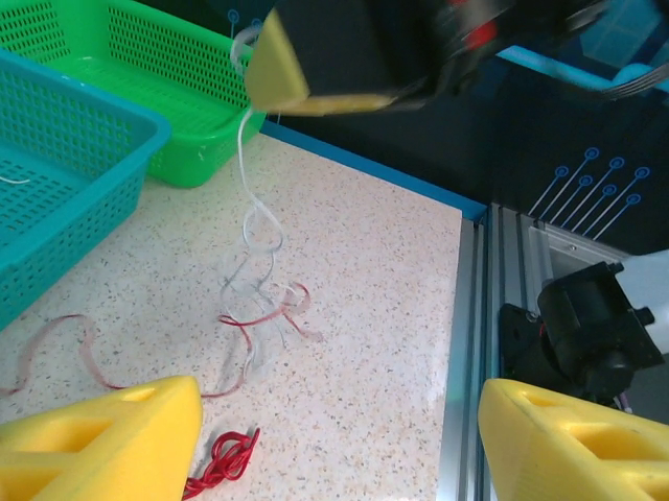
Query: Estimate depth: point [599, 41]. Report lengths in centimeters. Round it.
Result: 47
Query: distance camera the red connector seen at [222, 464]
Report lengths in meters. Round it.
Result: 0.29
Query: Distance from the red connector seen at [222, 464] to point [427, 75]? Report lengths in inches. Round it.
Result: 11
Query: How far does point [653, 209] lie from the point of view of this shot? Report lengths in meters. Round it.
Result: 0.58
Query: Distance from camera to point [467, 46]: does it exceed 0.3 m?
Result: no
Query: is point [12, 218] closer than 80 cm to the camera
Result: yes
